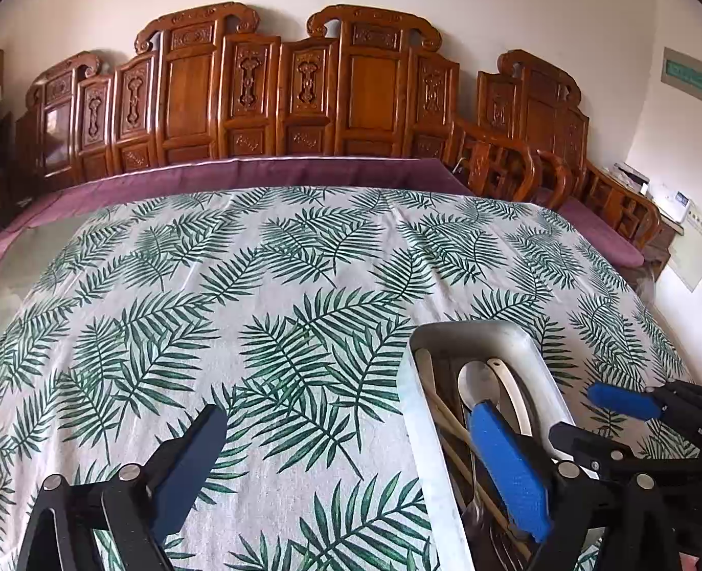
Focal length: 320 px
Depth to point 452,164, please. 112.8 centimeters
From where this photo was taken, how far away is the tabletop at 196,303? 31.3 centimeters
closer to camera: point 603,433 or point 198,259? point 603,433
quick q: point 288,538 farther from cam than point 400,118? no
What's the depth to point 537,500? 5.9 centimeters
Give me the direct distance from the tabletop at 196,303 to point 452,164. 110.8 centimeters
